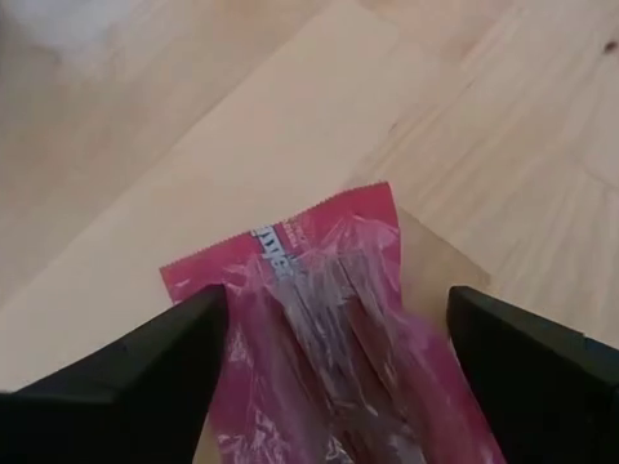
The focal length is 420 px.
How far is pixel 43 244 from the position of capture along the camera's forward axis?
93 millimetres

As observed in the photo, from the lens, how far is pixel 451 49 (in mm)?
110

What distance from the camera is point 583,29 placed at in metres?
0.11

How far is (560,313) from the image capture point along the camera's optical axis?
0.305 feet

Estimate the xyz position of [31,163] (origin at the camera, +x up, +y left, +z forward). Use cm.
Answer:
(1.7, 6.7, 9.8)

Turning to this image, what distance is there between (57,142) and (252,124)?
48mm

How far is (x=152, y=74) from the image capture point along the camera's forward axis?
0.345 feet

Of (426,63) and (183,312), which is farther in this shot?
(426,63)

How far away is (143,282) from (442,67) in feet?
0.30

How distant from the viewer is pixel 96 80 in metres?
0.10

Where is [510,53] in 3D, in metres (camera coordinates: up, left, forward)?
(0.046, -0.052, 0.110)

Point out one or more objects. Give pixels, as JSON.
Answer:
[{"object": "pinkish-mauve candy", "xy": [333, 321]}]

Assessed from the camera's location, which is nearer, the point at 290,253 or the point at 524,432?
the point at 524,432

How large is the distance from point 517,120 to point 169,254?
90 mm

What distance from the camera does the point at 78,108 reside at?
10.2 centimetres

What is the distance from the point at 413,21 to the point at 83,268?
10.3 cm

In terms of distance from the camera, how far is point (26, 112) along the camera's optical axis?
0.333 ft
